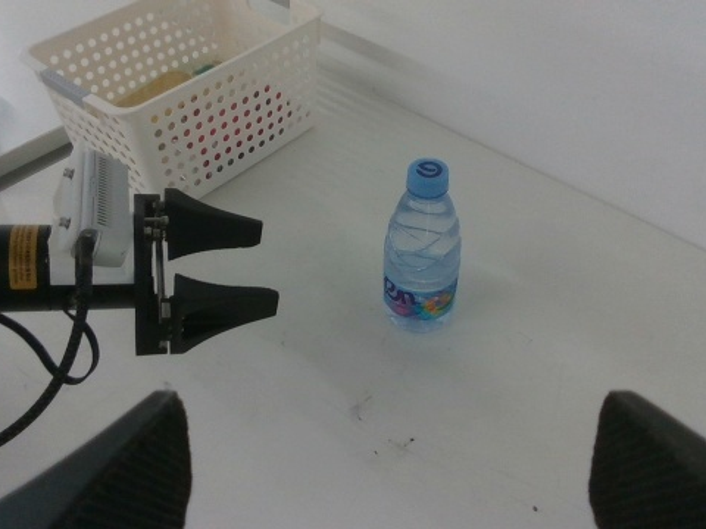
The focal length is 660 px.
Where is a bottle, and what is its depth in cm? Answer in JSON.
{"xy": [422, 240], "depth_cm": 51.7}
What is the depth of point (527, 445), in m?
0.524
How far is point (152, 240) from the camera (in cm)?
41.6
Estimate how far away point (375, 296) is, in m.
0.628
